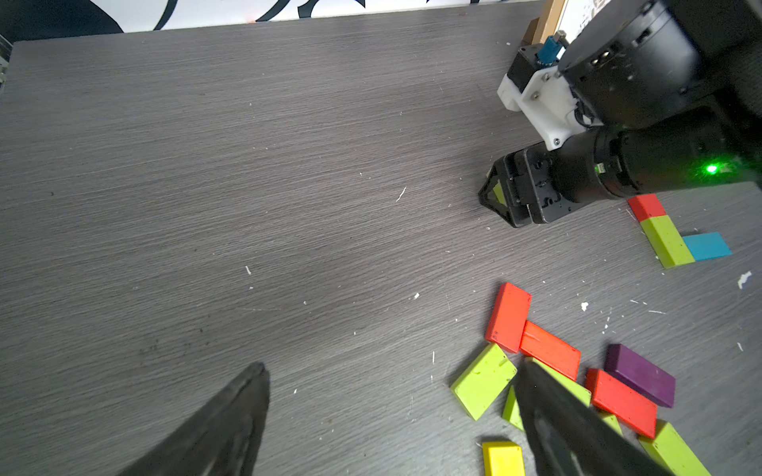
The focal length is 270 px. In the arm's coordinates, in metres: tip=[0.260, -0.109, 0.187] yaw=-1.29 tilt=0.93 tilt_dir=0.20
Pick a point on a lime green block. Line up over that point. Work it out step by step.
Lime green block: at (480, 384)
Spot straight below the gripper: (369, 373)
Gap right in the image ≈ 0.100 m
Gap up in the image ≈ -0.009 m
Image right, in the arm's axes = (cos(yaw), sin(yaw)) = (cos(-1.29), sin(-1.29)) = (0.277, -0.961)
Image up, in the arm's axes = (-sin(yaw), cos(yaw)) = (0.961, 0.277)
Move = gap right · image right + gap up · image up = 0.100 · (0.277, -0.961) + (-0.009) · (0.961, 0.277) = (0.019, -0.099) m
Goal = tip + move = (0.260, -0.109) + (0.019, -0.099) = (0.279, -0.208) m
Distance to move = √(0.019² + (-0.099)²) = 0.101 m
Lined up to begin with (within 0.02 m)? 0.101 ≥ 0.02, so no
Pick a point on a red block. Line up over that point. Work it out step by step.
Red block: at (615, 397)
Spot straight below the gripper: (369, 373)
Gap right in the image ≈ 0.231 m
Gap up in the image ≈ -0.022 m
Image right, in the arm's axes = (cos(yaw), sin(yaw)) = (cos(-1.29), sin(-1.29)) = (0.277, -0.961)
Image up, in the arm's axes = (-sin(yaw), cos(yaw)) = (0.961, 0.277)
Move = gap right · image right + gap up · image up = 0.231 · (0.277, -0.961) + (-0.022) · (0.961, 0.277) = (0.043, -0.228) m
Goal = tip + move = (0.260, -0.109) + (0.043, -0.228) = (0.303, -0.337) m
Distance to move = √(0.043² + (-0.228)²) = 0.232 m
Lined up to begin with (within 0.02 m)? 0.232 ≥ 0.02, so no
